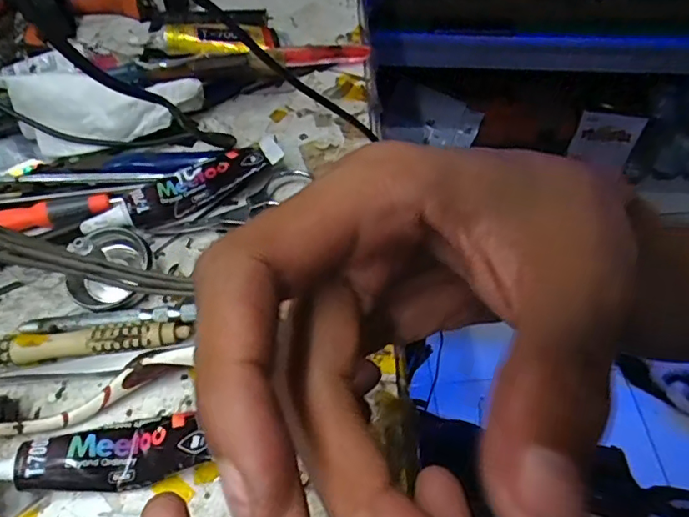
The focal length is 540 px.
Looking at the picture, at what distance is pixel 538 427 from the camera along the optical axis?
80 millimetres

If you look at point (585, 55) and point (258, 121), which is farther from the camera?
point (585, 55)

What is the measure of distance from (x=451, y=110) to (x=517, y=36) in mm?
323

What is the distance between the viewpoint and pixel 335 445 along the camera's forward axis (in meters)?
0.098

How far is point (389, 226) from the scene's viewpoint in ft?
0.360

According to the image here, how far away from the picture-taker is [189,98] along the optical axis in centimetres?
32.3

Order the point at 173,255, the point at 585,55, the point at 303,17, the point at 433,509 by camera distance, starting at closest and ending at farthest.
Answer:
the point at 433,509 → the point at 173,255 → the point at 303,17 → the point at 585,55

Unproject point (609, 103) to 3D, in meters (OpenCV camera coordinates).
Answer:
(0.573, -0.335, 1.161)

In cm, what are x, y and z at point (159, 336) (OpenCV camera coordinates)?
(-8.2, 3.5, 23.9)

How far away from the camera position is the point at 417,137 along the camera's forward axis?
127.3 cm

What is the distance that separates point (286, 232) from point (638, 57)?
1065 millimetres

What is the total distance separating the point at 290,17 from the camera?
41.3 centimetres

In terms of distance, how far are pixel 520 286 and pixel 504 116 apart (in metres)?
1.195

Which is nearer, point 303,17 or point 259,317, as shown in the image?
point 259,317

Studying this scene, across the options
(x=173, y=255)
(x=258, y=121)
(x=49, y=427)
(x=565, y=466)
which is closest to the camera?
(x=565, y=466)

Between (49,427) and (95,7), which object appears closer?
(49,427)

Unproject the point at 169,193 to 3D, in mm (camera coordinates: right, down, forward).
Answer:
(-93, -35, 287)

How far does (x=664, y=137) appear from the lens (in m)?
1.270

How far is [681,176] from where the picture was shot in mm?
1363

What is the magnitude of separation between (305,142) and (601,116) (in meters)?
1.066

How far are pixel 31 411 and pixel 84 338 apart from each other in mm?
37

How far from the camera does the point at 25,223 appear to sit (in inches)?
11.22

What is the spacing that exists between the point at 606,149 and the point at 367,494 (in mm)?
1305
